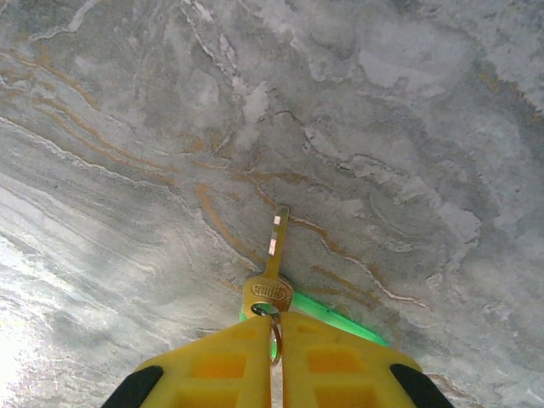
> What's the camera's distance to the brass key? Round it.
4 in
